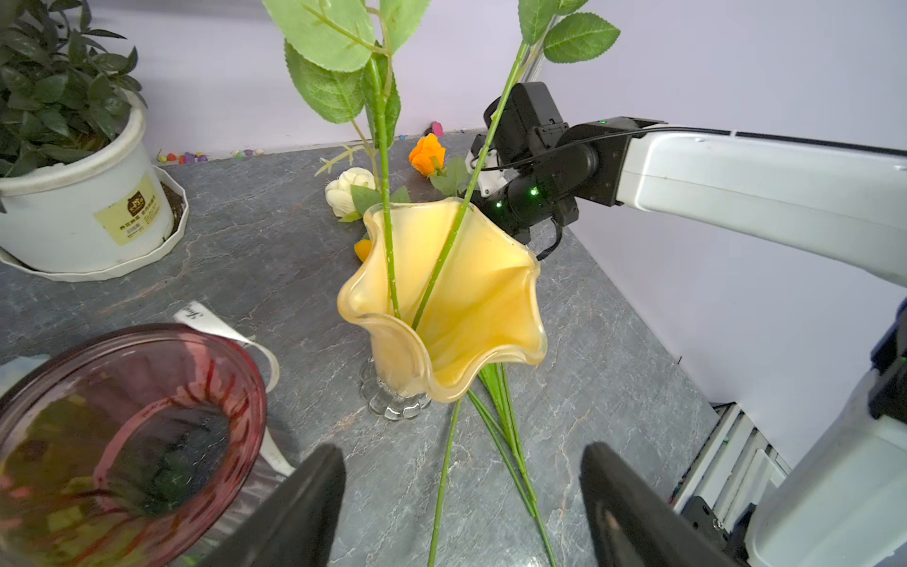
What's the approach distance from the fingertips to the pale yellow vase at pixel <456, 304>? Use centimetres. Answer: 18 cm ahead.
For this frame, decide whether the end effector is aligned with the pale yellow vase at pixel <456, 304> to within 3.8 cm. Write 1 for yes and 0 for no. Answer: 0
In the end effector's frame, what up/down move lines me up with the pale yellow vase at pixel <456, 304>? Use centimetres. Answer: You'd move 6 cm down.
